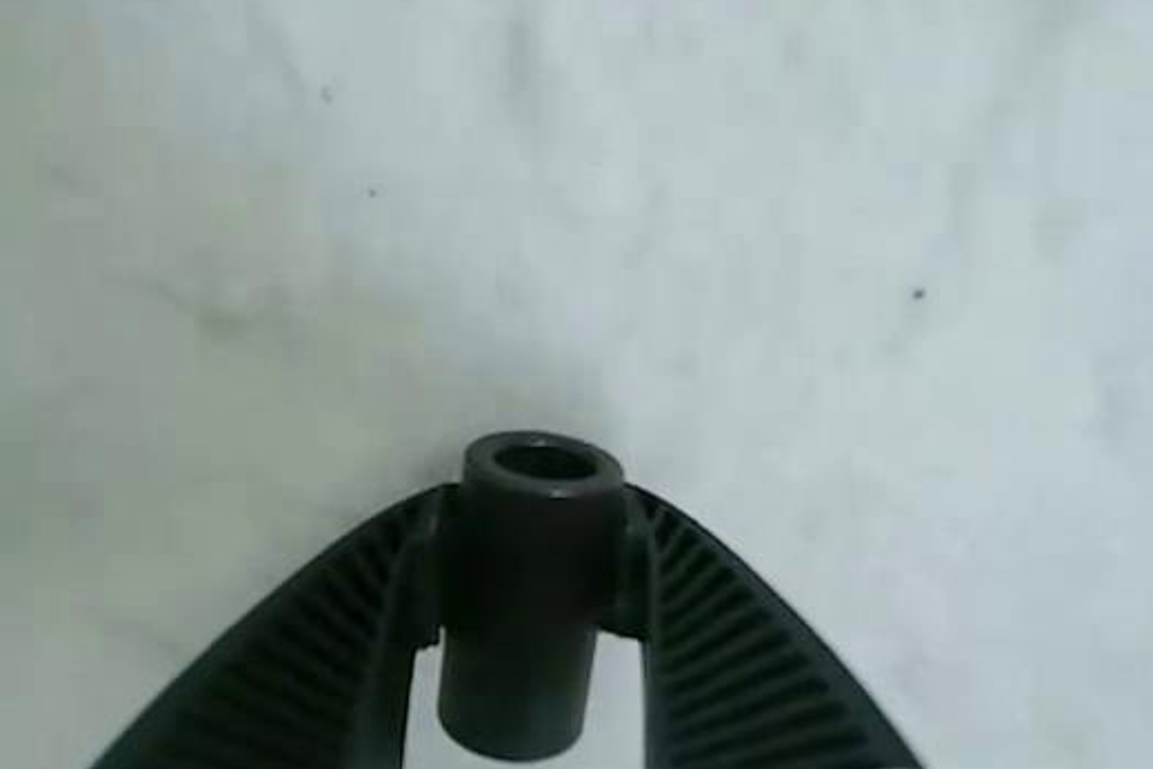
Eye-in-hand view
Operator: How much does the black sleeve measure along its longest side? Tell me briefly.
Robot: In real life, the black sleeve is about 1.5in long.
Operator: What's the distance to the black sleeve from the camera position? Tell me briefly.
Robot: The z-distance from the camera to the black sleeve is 4.3in.
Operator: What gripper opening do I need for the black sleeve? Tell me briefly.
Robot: In reality, the black sleeve is 0.7in wide.
